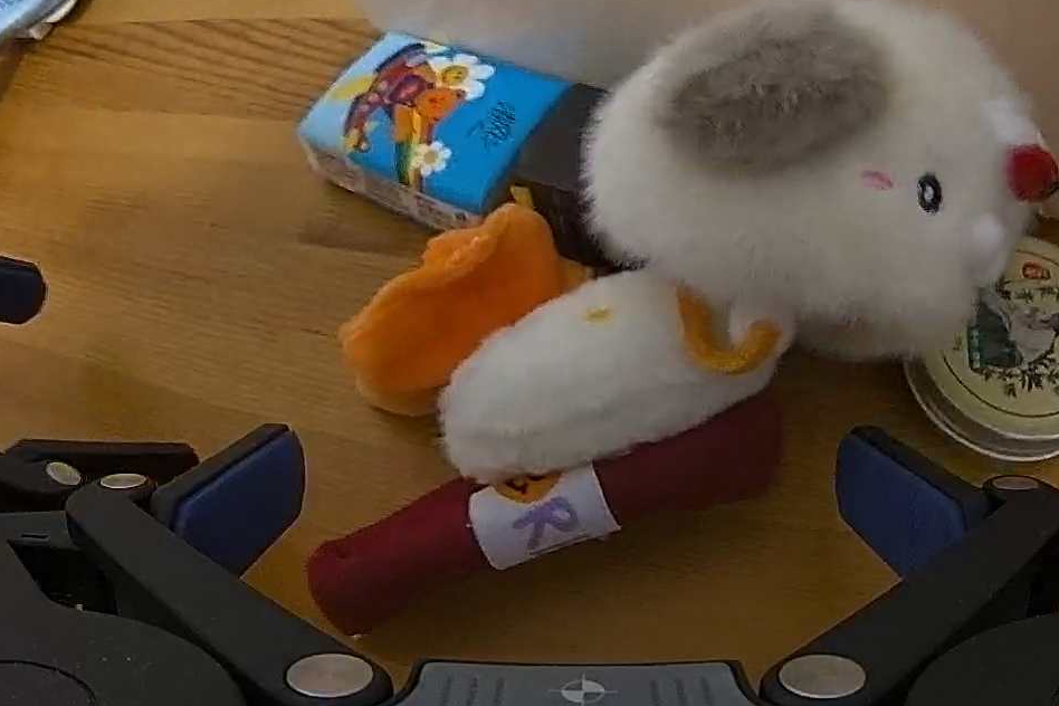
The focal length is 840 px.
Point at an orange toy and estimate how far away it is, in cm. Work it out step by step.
Position in the image: (477, 280)
Opposite edges: (358, 388), (548, 226)
Size in pixels = sqrt((548 - 358)^2 + (388 - 226)^2) = 250 px
Actual size ≈ 5.6 cm
Distance = focal length * actual size / size in pixels = 840 * 5.6 / 250 = 18.8 cm
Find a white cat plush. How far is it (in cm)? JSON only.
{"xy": [819, 169], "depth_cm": 12.2}
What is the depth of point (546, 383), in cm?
14.6
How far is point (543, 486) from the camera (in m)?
0.149
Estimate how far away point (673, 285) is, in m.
0.149
